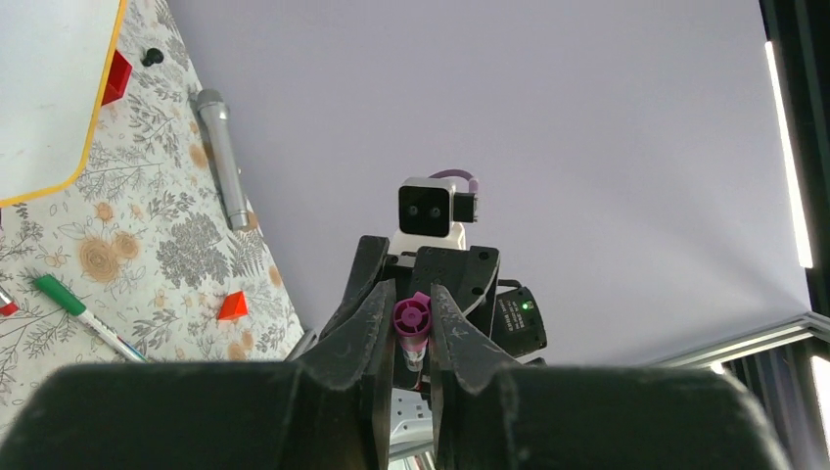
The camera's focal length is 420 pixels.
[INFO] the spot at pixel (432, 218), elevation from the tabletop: 31 centimetres.
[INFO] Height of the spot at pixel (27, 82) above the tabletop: 12 centimetres.
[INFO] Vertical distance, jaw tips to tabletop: 30 centimetres.
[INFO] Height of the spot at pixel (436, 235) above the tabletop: 31 centimetres.
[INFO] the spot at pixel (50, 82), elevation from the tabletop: 12 centimetres.
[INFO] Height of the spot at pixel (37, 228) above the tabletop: 0 centimetres.
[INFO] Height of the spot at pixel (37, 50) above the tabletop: 14 centimetres.
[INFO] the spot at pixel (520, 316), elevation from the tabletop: 35 centimetres.
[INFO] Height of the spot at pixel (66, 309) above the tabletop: 0 centimetres.
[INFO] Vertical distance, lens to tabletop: 32 centimetres.
